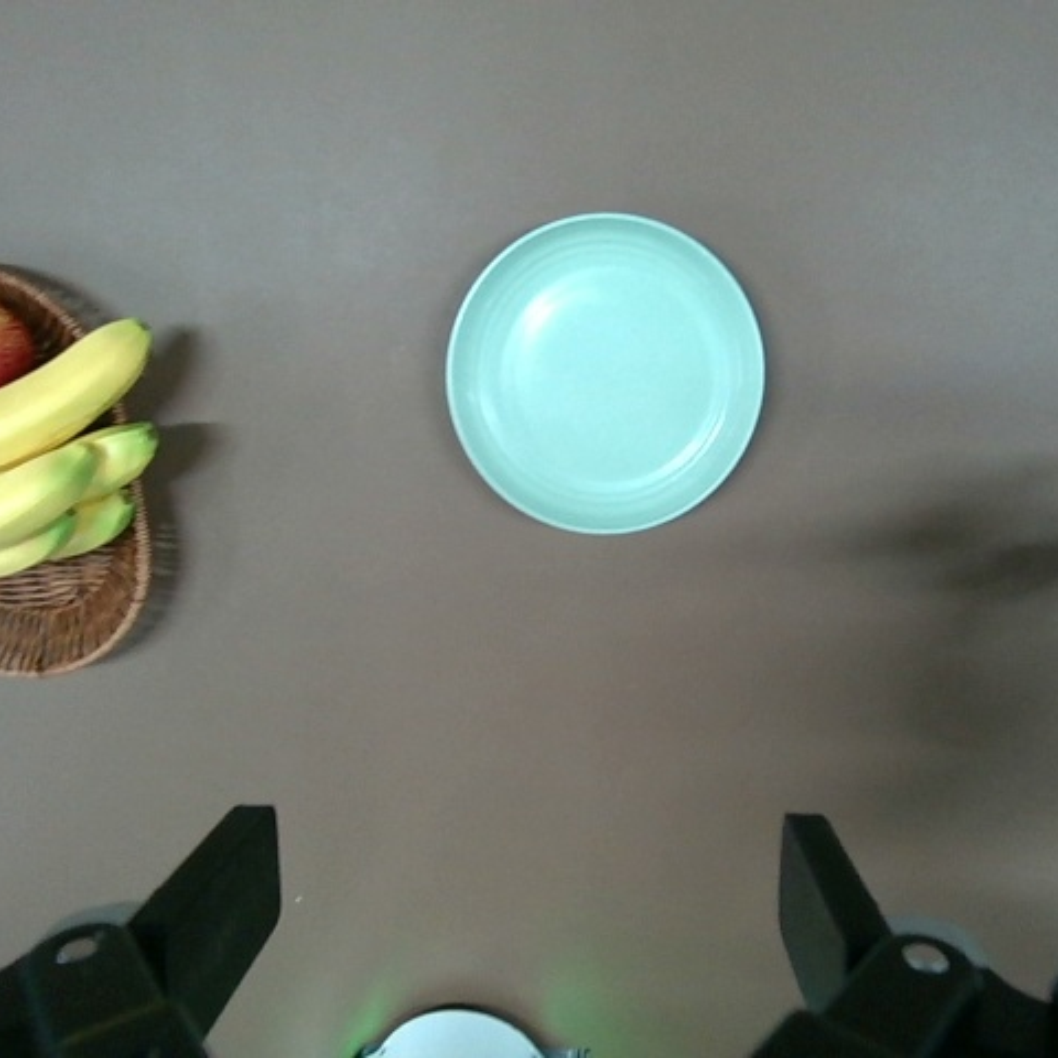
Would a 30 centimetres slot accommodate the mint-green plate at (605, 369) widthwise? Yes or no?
yes
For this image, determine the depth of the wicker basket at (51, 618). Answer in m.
0.604 metres
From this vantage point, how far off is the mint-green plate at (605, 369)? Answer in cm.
55.4 centimetres
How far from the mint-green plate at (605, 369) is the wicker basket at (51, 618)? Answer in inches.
16.9 inches
